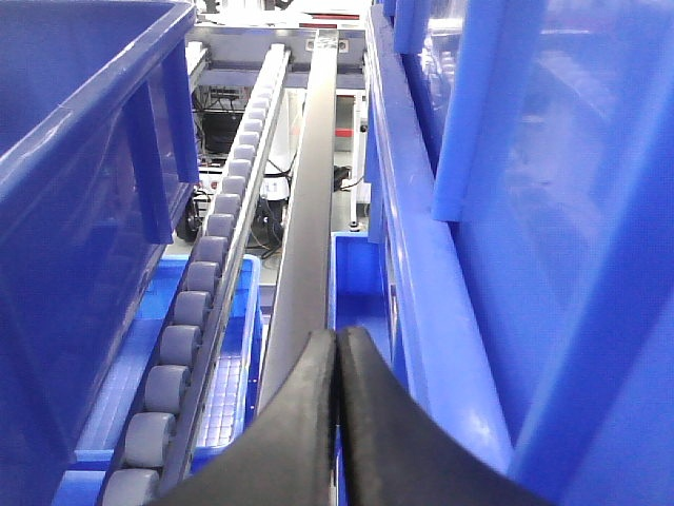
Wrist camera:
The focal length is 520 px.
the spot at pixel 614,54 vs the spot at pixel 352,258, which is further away The spot at pixel 352,258
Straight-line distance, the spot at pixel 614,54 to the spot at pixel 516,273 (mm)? ~68 mm
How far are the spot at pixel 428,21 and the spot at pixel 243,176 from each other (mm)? ~298 mm
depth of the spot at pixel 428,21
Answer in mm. ~293 mm
